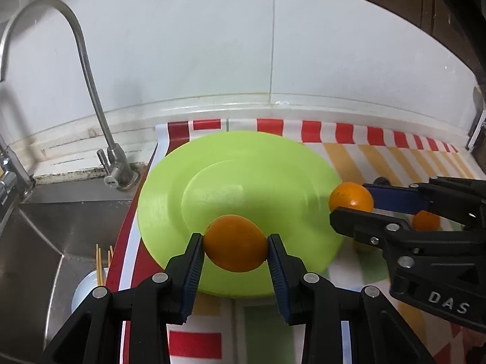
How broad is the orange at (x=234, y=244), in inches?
1.4 inches

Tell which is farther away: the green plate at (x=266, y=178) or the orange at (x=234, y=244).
the green plate

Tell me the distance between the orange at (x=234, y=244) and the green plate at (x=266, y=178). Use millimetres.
147 millimetres

